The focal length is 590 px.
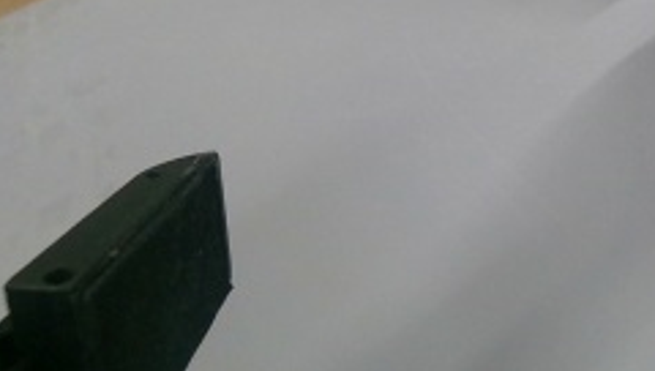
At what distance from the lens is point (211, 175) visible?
9.6 centimetres

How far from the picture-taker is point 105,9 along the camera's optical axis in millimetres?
322

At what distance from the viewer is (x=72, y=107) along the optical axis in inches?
10.97

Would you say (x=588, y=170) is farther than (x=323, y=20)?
No

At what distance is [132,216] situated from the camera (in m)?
0.08

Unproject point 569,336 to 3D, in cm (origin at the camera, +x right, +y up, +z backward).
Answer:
(7.0, -4.4, -16.7)

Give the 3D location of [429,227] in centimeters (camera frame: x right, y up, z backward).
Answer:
(3.5, -1.4, -20.1)

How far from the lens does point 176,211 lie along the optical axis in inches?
3.35

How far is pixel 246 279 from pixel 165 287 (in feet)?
0.41

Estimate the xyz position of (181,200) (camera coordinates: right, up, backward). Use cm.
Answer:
(-2.0, -0.2, -8.7)

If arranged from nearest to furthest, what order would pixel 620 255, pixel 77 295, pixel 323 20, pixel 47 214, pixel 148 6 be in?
pixel 77 295, pixel 620 255, pixel 47 214, pixel 323 20, pixel 148 6

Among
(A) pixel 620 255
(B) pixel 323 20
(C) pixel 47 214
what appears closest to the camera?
(A) pixel 620 255

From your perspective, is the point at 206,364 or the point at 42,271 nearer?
the point at 42,271

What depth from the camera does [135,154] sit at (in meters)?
0.25

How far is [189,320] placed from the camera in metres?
0.09

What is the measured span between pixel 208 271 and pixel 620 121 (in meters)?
0.17

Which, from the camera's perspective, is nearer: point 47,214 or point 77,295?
point 77,295

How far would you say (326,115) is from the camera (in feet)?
0.79

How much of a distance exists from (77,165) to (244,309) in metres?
0.10

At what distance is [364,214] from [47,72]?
18.1 centimetres

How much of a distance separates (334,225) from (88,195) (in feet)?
0.33

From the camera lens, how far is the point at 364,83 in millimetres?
249

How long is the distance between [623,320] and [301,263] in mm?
103
